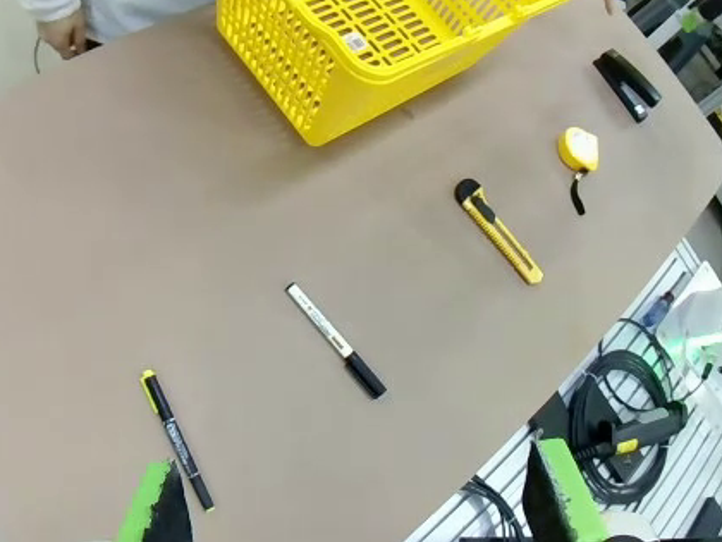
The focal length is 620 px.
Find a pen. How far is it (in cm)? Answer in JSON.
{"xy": [354, 362], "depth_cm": 58.7}
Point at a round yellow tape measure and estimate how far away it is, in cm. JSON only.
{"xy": [576, 145], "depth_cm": 75.7}
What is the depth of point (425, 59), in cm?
49.9
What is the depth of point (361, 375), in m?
0.59
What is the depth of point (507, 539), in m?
0.71
